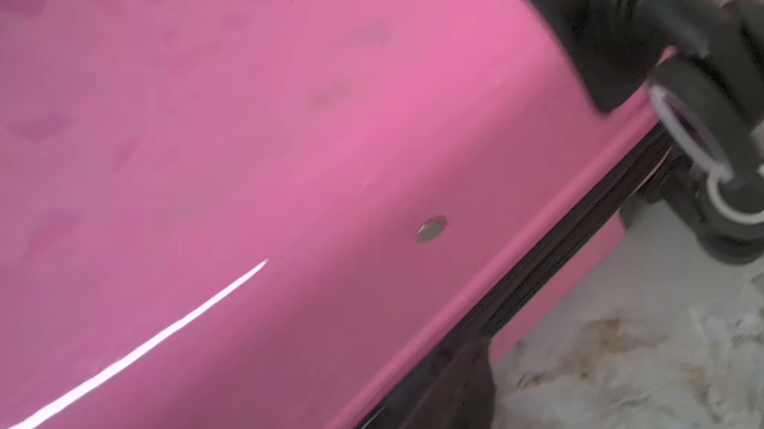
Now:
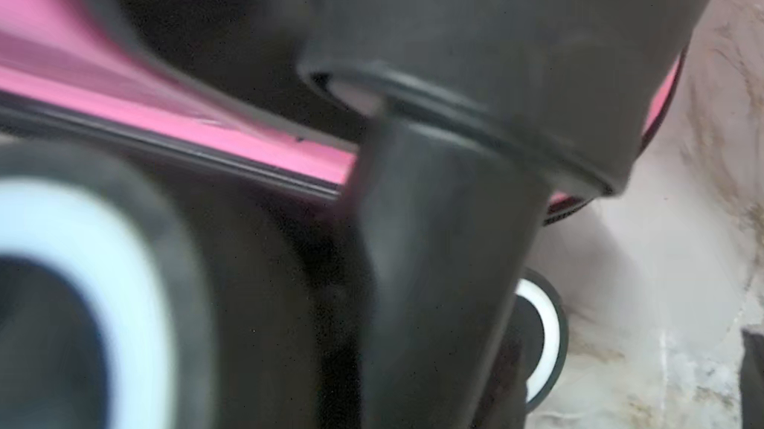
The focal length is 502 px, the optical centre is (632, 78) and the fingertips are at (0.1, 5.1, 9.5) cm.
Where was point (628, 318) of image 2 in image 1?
[661, 309]
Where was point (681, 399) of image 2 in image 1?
[722, 351]
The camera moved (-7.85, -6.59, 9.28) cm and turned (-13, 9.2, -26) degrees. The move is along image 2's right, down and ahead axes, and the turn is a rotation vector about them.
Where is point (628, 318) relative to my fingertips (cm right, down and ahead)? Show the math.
Same point in image 1: (661, 309)
Lens distortion: small
With the camera's turn undone = (661, 309) rotated by (13, -9.2, 26) degrees = (509, 161)
Shift in y = 161 - 318 = -157 px
Pixels from centre = 161 - 78 = 83 px
Depth = (focal length * move down - pixels from centre * move ahead) / shift = (502 * (-6.59) - 83 * 9.28) / (-157) = (-3308.18 - 770.24) / (-157) = -4078.42 / (-157) = 26.0 cm
Right of the camera: about -0.2 cm
Down from the camera: about 11.6 cm
Offset = (right, down, depth) - fingertips = (-0.2, 11.6, 26.0) - (0.1, 5.1, 9.5) = (-0.3, 6.5, 16.5) cm
Between the fingers? no
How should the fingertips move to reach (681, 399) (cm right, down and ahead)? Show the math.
Same point in image 1: (722, 351)
Lens distortion: small
With the camera's turn undone = (722, 351) rotated by (13, -9.2, 26) degrees = (546, 214)
Shift in y = 214 - 399 = -185 px
Pixels from centre = 214 - 78 = 136 px
Depth = (focal length * move down - pixels from centre * move ahead) / shift = (502 * (-6.59) - 136 * 9.28) / (-185) = (-3308.18 - 1262.08) / (-185) = -4570.26 / (-185) = 24.7 cm
Right of the camera: about 2.4 cm
Down from the camera: about 14.8 cm
Offset = (right, down, depth) - fingertips = (2.4, 14.8, 24.7) - (0.1, 5.1, 9.5) = (2.3, 9.7, 15.2) cm
Between the fingers? no
